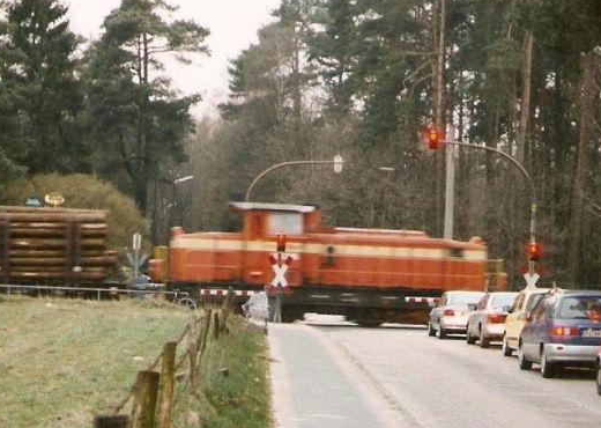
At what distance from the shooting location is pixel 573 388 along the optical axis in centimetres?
2689

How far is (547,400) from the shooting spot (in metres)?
23.8

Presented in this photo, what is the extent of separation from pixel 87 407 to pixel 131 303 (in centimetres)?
2910

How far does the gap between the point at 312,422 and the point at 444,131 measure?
58.5m

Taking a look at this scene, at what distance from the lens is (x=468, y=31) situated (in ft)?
255

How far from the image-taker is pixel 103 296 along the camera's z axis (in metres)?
49.7

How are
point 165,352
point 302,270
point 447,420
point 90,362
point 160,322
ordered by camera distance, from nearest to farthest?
point 165,352 → point 447,420 → point 90,362 → point 160,322 → point 302,270

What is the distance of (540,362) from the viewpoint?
29864 millimetres

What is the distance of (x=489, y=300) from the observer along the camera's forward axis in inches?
1623

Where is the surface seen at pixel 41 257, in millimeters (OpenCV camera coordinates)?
(-8044, 1347, 48229)

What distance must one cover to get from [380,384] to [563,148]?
54.8 metres

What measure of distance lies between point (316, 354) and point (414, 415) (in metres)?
12.5

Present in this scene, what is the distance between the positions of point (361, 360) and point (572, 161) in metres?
47.8

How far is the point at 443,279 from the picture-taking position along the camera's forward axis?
52.2 metres

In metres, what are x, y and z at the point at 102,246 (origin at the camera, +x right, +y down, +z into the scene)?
(-6.21, 1.03, 48.70)

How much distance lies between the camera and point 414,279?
5200 centimetres

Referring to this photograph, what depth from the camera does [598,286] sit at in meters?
65.6

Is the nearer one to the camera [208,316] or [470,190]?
[208,316]

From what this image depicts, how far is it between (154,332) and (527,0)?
1110cm

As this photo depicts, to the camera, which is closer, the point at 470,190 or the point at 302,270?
the point at 302,270

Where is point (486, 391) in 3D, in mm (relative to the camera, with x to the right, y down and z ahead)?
(3033, 2902, 25140)

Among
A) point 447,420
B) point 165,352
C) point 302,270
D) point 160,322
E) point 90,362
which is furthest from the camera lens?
point 302,270
